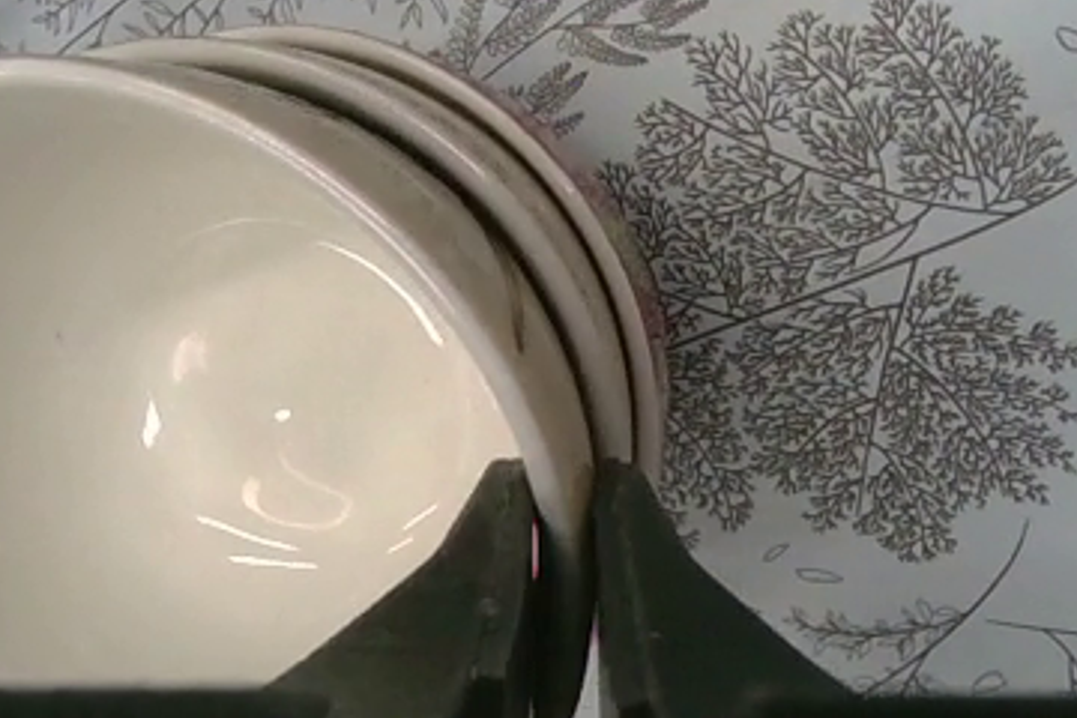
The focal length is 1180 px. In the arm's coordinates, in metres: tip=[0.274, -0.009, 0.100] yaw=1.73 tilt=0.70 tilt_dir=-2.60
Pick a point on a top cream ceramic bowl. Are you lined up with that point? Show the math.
Top cream ceramic bowl: pixel (73, 357)
Spot straight below the gripper: (713, 339)
Gap right in the picture ≈ -0.085 m
Gap up in the picture ≈ 0.010 m
Picture right, in the arm's axes = (cos(yaw), sin(yaw)) = (cos(1.73), sin(1.73)) = (-0.159, 0.987)
Picture up, in the arm's axes = (-sin(yaw), cos(yaw)) = (-0.987, -0.159)
Move = gap right × picture right + gap up × picture up = -0.085 × (-0.159, 0.987) + 0.010 × (-0.987, -0.159) = (0.004, -0.085) m
New position = tip + move = (0.274, -0.009) + (0.004, -0.085) = (0.278, -0.094) m
Length of the move = √(0.004² + (-0.085)²) = 0.085 m
Lined up (within 0.02 m)? 0.085 ≥ 0.02, so no
